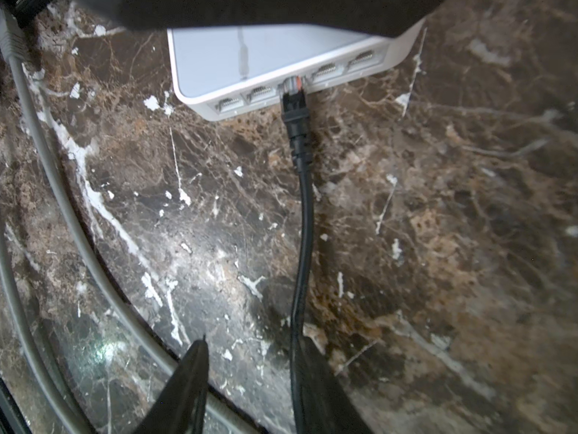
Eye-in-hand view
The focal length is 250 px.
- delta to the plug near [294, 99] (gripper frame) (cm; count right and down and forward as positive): (1.9, -7.9, 5.0)
